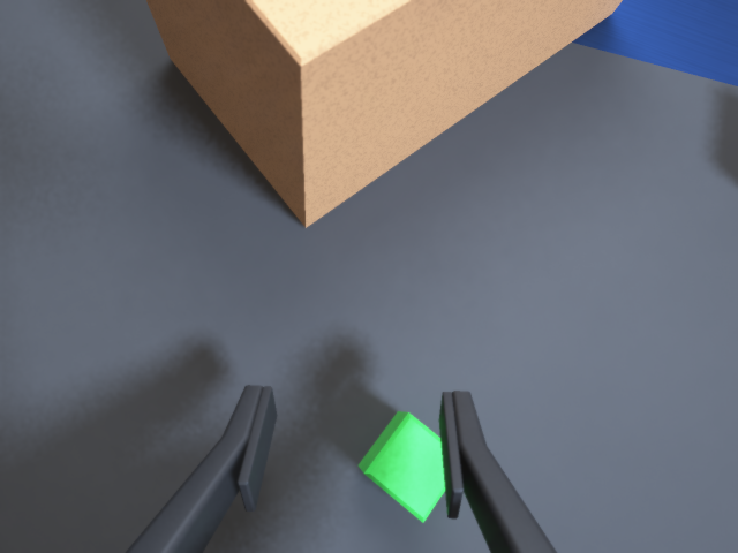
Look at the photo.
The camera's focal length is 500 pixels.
**Question:** camera to the cube at (407,464) distance pls
Answer in mm. Answer in JSON.
**Answer:** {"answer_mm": 145}

**Question:** Kindly provide the distance between the cube at (407,464) and the spot at (265,201). Answer in mm. Answer in JSON.
**Answer:** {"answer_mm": 103}

**Question:** depth check: the spot at (215,408) vs the spot at (637,303), which is farther
Answer in JSON.
**Answer:** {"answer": "spot at (637,303)"}

**Question:** If I'm looking through this camera, how far away is the spot at (265,201) in mm? Answer in JSON.
**Answer:** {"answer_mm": 182}

